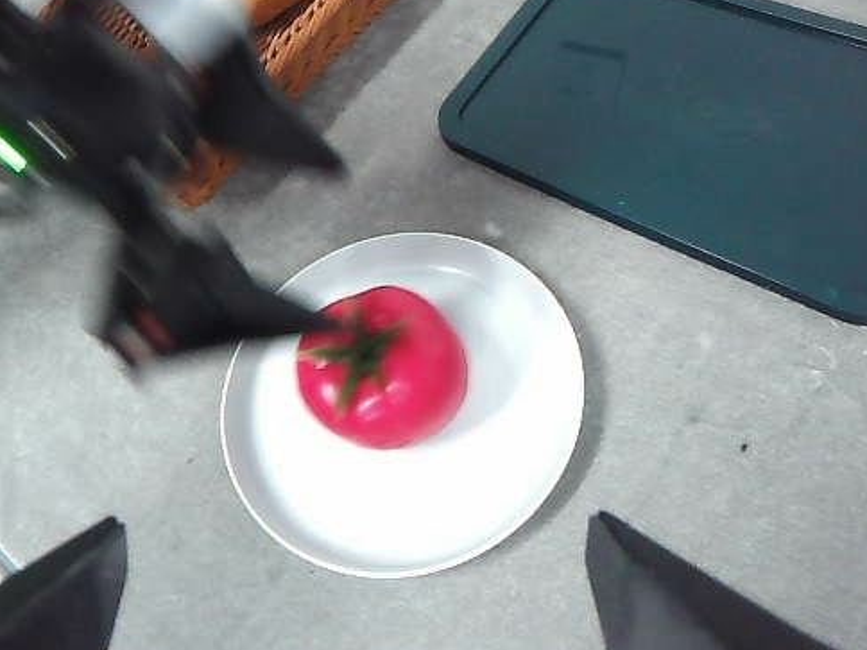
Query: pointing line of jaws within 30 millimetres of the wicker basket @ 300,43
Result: No.
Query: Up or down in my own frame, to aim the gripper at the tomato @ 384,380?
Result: Down.
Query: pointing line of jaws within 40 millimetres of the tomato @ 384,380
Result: No.
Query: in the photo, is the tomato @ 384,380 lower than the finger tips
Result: No.
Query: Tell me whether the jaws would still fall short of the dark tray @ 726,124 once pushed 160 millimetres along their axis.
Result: Yes.
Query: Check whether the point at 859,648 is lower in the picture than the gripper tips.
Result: Yes.
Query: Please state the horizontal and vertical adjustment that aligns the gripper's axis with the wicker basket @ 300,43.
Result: Left 32 millimetres and up 66 millimetres.
